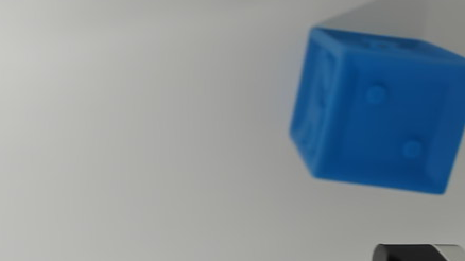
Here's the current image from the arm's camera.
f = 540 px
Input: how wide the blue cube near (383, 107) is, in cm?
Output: 7.0 centimeters
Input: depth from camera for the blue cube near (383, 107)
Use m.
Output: 0.209 meters
